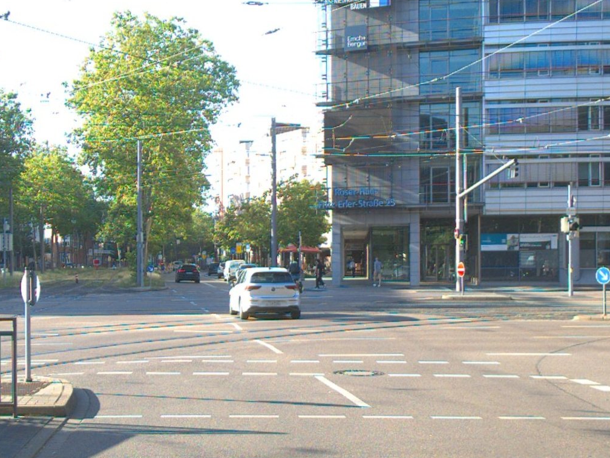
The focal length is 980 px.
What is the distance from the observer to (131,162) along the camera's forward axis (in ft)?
222

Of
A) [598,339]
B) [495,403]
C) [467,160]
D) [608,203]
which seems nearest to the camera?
[495,403]

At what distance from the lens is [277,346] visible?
18492 mm

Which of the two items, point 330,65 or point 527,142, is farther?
point 330,65

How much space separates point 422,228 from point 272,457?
202ft

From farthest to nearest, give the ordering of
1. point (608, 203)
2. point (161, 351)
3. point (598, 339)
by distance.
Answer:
point (608, 203) → point (598, 339) → point (161, 351)

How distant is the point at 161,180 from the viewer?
77.7m

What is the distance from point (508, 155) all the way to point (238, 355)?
1862 inches

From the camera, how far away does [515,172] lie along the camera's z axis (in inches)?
2419

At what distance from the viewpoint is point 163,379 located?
13147 millimetres

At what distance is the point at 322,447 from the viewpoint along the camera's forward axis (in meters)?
8.28

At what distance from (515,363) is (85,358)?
282 inches

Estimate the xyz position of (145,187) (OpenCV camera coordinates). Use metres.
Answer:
(-12.42, -3.07, 75.62)

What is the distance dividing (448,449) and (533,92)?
2181 inches

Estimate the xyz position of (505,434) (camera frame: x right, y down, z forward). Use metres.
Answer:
(1.86, 1.82, 9.15)

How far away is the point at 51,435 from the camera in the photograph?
868 cm

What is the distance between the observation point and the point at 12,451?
26.0ft

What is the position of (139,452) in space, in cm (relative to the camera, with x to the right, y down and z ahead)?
(-138, 177, 802)

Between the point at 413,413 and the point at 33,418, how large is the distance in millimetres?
3966

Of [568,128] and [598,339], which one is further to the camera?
[568,128]

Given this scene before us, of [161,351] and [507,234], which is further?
[507,234]

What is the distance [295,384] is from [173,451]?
4825mm

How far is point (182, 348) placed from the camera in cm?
1825
